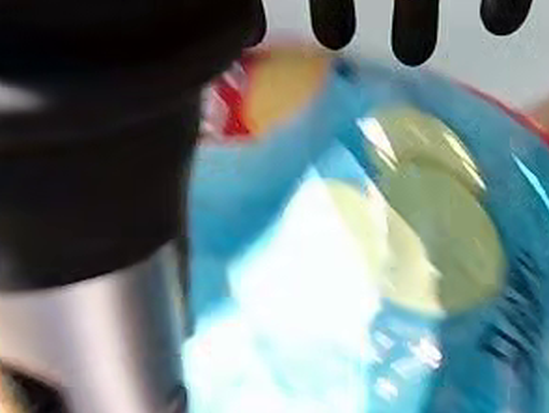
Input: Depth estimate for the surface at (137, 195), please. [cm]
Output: 6.0 cm.
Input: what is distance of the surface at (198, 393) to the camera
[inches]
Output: 6.3 in.
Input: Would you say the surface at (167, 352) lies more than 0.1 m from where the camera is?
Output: No.
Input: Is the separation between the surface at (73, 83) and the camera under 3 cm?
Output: No.
